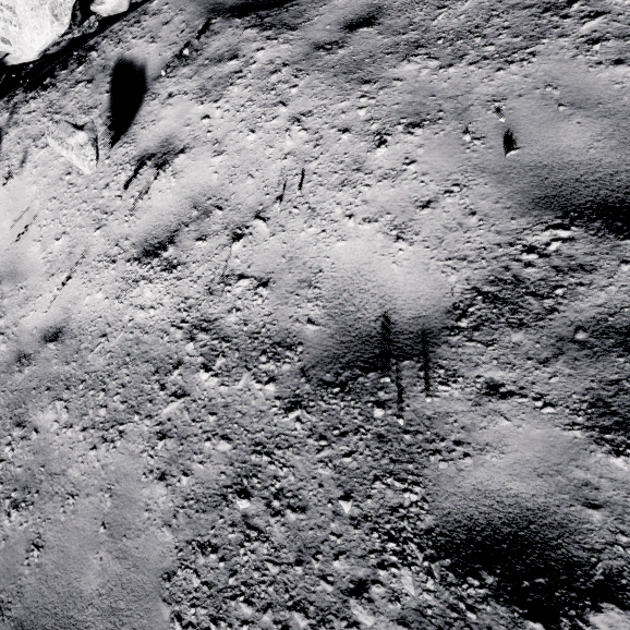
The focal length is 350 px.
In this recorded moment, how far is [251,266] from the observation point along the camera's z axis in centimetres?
270

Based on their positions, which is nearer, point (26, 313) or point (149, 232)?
point (149, 232)

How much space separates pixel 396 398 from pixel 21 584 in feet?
9.17

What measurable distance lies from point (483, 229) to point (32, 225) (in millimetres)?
4746

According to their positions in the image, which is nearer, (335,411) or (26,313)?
(335,411)

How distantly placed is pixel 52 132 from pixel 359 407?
3.89 meters

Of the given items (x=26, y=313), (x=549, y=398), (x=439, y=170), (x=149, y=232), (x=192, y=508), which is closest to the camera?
(x=549, y=398)

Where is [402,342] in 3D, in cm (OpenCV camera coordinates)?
(53, 16, 215)

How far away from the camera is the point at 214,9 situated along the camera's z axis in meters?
3.80

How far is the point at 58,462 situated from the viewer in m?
2.68

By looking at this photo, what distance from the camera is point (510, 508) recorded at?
5.45 ft

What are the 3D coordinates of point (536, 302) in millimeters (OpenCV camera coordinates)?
(1222, -73, 1952)

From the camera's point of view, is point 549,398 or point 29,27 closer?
point 549,398

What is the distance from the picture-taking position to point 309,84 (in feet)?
9.71

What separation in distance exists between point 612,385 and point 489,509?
2.73ft

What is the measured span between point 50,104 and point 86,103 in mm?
820

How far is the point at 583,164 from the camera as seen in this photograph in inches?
83.3

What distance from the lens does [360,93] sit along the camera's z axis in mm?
2772

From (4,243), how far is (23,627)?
388 cm

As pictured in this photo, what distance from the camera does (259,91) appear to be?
3161 millimetres

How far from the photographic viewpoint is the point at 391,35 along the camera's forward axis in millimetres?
2951

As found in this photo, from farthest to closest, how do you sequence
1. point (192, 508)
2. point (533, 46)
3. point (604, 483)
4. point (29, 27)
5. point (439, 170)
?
point (29, 27) → point (533, 46) → point (439, 170) → point (192, 508) → point (604, 483)

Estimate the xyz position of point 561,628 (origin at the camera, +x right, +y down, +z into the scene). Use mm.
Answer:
(973, 1233, 1445)
